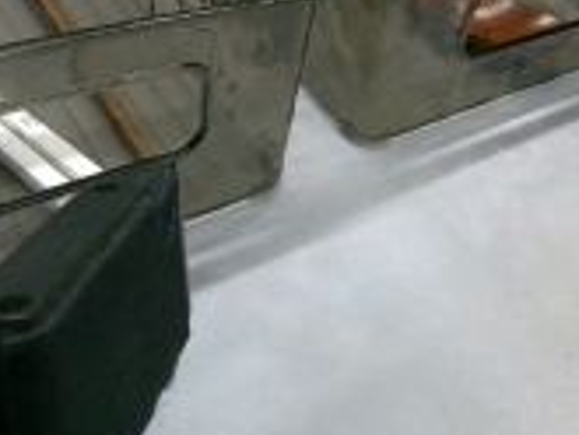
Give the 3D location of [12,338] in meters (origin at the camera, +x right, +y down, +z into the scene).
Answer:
(-0.022, 0.009, 0.065)

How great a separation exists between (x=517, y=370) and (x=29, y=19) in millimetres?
211

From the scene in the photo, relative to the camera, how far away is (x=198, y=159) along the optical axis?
0.218m

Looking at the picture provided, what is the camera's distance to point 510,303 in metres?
0.232

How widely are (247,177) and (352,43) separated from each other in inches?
2.27

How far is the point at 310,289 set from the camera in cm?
22.7

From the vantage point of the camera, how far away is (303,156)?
264mm

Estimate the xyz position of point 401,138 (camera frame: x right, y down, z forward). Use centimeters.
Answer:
(4.2, -2.9, 27.6)

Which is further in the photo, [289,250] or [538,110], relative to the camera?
[538,110]

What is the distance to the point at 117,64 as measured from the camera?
178 millimetres

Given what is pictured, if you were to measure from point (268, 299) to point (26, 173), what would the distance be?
7.8 cm

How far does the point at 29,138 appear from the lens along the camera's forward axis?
0.775 feet

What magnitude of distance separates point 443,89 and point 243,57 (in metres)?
0.098

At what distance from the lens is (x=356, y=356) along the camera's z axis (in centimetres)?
21.3

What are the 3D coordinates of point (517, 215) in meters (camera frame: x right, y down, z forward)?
(0.080, -0.001, 0.259)

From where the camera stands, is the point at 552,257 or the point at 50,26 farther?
the point at 50,26

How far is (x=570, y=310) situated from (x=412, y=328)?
53mm

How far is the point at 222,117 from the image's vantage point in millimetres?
211

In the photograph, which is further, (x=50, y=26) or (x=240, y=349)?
(x=50, y=26)

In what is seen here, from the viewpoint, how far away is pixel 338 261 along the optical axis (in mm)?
235

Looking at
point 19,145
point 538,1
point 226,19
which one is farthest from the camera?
point 538,1

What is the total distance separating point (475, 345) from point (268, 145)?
0.085 metres

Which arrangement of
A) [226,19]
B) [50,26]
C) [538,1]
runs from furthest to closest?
[538,1] → [50,26] → [226,19]
